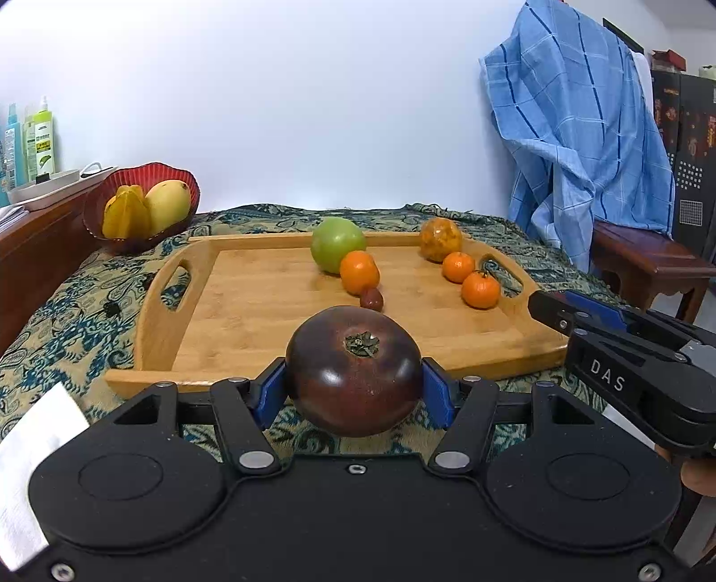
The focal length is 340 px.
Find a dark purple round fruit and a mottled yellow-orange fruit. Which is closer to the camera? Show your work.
Dark purple round fruit: at (353, 369), depth ≈ 12.7 cm
Mottled yellow-orange fruit: at (441, 239), depth ≈ 38.3 cm
Comparison: 12.7 < 38.3
Closer: dark purple round fruit
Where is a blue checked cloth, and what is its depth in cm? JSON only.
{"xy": [577, 134], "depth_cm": 61.8}
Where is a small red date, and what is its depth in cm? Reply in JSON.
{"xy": [371, 298], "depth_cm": 29.4}
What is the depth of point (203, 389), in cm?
19.1
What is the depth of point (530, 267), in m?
0.449
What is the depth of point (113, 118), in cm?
55.2
